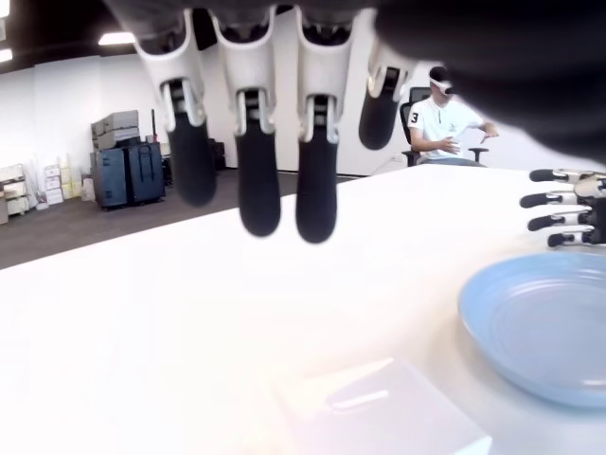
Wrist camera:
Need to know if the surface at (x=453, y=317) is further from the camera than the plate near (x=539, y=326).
yep
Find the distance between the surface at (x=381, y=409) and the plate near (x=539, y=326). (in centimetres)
That's roughly 11.2 cm.
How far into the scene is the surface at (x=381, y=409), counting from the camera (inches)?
6.2 in, roughly.
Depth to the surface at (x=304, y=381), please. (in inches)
Close to 7.3 in.
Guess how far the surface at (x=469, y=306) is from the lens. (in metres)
Its depth is about 0.201 m.
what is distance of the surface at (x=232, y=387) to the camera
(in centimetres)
18.4 cm from the camera.
